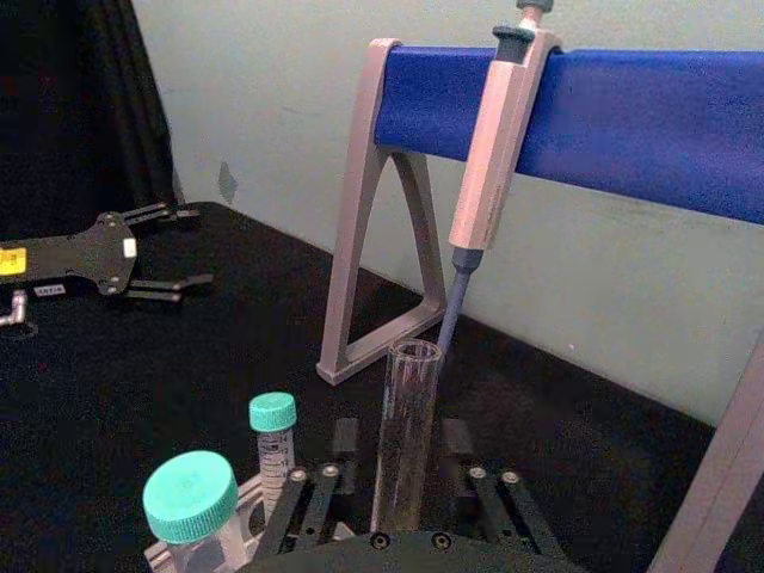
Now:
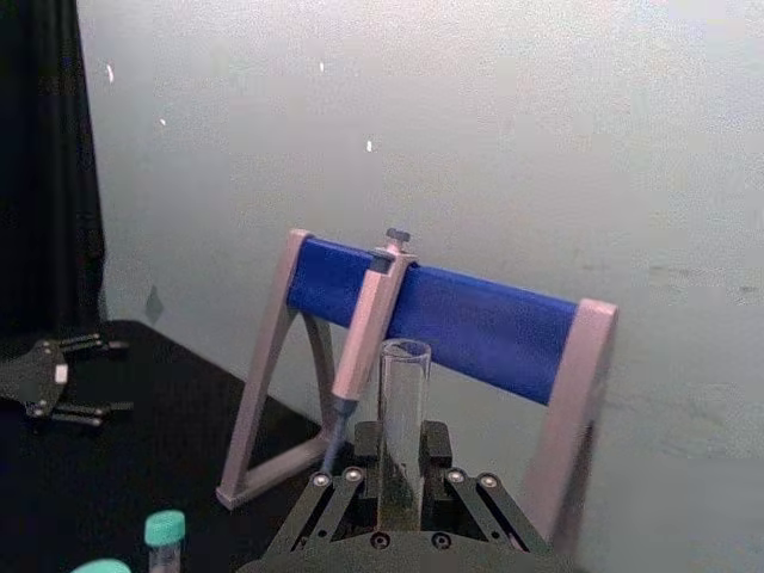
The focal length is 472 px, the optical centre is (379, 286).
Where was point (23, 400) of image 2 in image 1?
[94, 278]
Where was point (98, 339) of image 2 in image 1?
[164, 209]
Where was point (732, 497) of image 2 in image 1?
out of view
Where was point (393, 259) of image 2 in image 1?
[531, 38]
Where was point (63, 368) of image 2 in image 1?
[131, 241]
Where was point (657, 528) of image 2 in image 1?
out of view
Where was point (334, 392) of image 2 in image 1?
[452, 242]
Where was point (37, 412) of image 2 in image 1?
[111, 289]
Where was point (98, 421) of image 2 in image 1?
[177, 297]
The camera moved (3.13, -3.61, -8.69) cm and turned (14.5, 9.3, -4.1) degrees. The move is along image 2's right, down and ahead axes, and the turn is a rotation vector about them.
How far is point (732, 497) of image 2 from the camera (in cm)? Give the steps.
Match in image 1: out of view, so can't triangulate
Estimated depth ≈ 35.5 cm
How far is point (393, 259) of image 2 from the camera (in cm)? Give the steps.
Match in image 1: (531, 38)
Lens distortion: small
Corrected for the turn = (531, 38) rotated by (-14.5, -9.3, 4.1) degrees = (451, 189)
Disparity in y = 189 − 259 = -70 px
Pixels from centre = 189 − 286 = -97 px
Depth = (focal length × move down − pixels from centre × move ahead) ÷ disparity = (472 × (-3.61) − (-97) × (-8.69)) ÷ (-70) = (-1703.92 − 842.93) ÷ (-70) = -2546.85 ÷ (-70) = 36.4 cm
